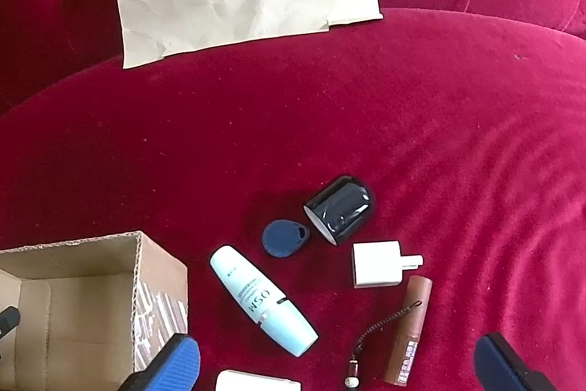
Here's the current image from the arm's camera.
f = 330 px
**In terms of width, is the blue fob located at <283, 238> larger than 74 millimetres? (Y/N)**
N.

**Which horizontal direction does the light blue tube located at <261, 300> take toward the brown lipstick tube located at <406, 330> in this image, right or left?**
Right.

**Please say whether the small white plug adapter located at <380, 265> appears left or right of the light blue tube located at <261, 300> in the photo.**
Right.

